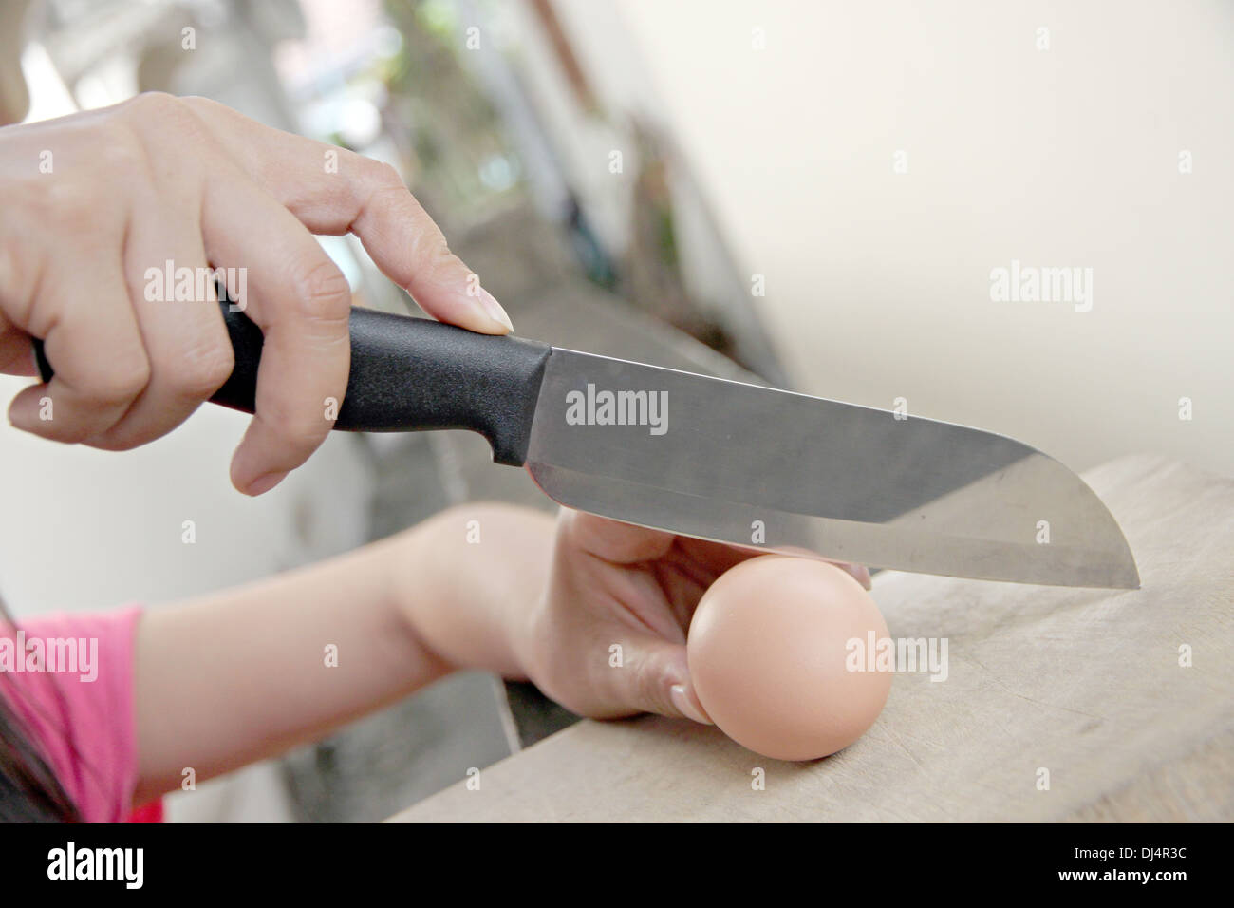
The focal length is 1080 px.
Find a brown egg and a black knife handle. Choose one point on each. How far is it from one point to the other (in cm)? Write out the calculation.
Brown egg: pixel (788, 656), depth ≈ 24.0 cm
Black knife handle: pixel (408, 379), depth ≈ 25.7 cm
Gap across the image ≈ 10.7 cm
Depth gap = 25.7 - 24.0 = 1.7 cm
Distance = √(gap across the image² + depth gap²) = √(10.7² + 1.7²) = 10.8 cm
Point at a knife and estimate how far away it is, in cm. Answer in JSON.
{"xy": [723, 457], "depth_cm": 26.2}
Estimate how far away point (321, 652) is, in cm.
39.1
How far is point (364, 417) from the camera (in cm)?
25.5
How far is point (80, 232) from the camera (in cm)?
20.7
